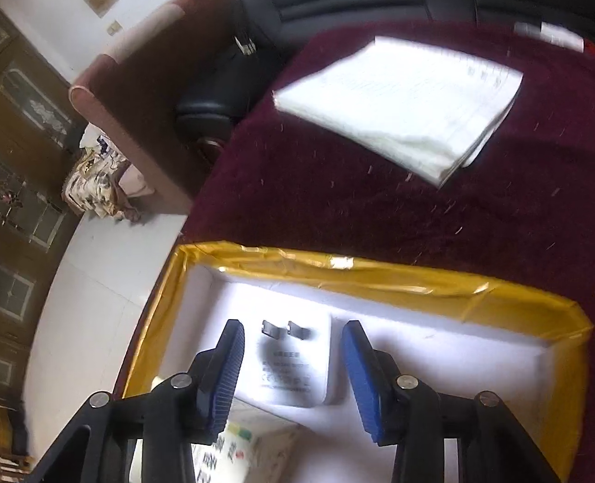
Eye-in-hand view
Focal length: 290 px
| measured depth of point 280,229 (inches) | 7.8 |
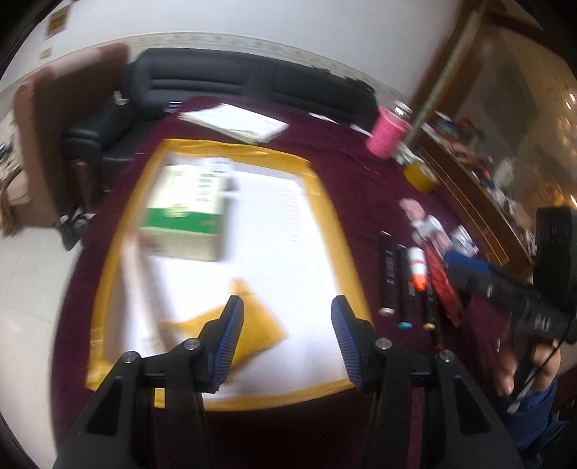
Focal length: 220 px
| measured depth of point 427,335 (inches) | 9.6 |
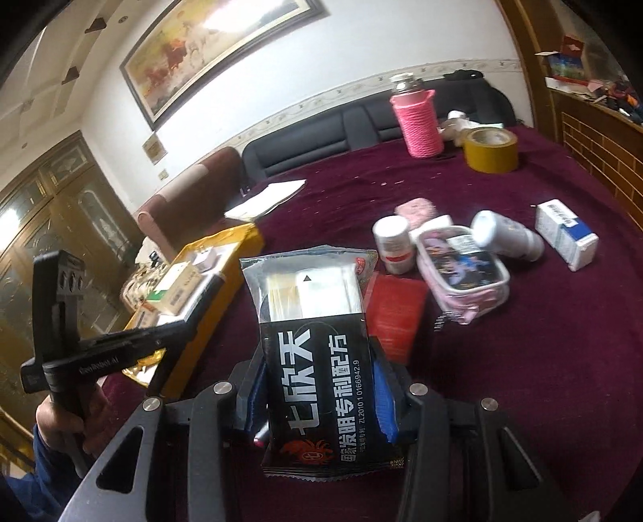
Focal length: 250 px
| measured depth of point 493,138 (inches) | 12.7 |
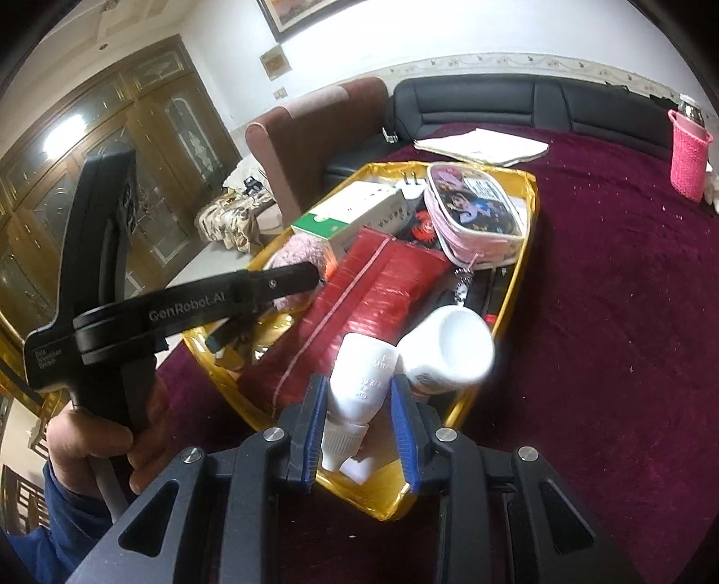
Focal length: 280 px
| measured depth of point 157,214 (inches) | 87.9 |
